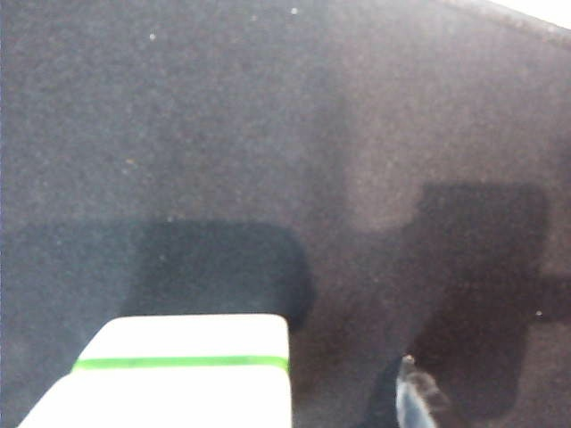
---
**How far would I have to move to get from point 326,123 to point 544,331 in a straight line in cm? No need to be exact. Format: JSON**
{"answer_cm": 8}

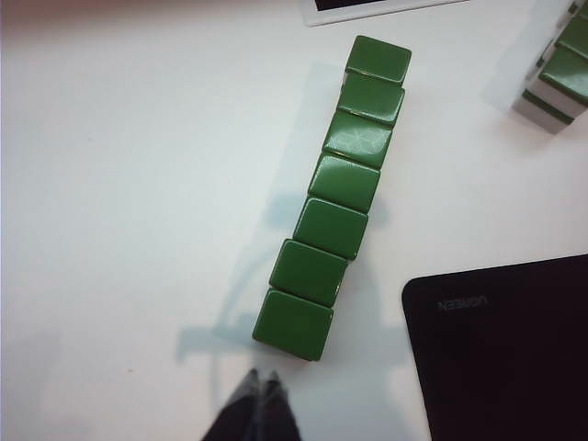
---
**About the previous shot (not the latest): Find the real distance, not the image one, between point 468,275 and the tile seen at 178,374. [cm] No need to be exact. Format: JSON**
{"answer_cm": 7}

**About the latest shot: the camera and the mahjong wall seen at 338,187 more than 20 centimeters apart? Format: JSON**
{"answer": true}

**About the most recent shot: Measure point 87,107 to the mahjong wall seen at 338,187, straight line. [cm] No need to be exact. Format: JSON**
{"answer_cm": 22}

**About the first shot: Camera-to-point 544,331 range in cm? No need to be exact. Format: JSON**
{"answer_cm": 11}

